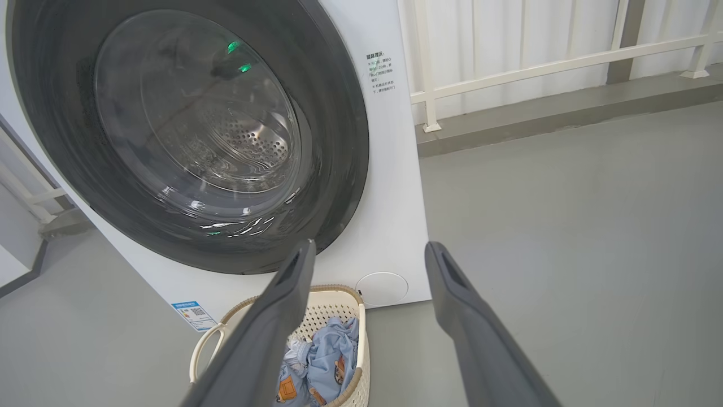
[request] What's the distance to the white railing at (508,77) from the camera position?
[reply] Roughly 110.0 centimeters
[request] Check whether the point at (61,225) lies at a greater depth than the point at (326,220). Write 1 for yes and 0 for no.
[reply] 1
